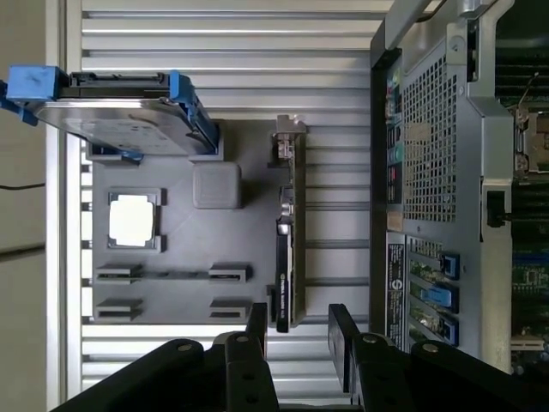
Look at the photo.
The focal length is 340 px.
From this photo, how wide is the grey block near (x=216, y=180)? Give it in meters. 0.028 meters, roughly.
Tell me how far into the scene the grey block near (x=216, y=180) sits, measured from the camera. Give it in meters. It's 0.206 meters away.
